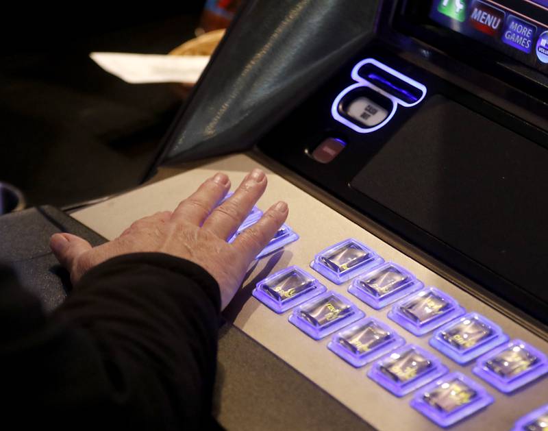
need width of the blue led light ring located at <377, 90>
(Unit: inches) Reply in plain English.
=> In reality, the blue led light ring located at <377, 90> is 3.6 in wide.
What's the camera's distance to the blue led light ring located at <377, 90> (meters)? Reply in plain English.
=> The blue led light ring located at <377, 90> has a depth from the camera of 1.298 m.
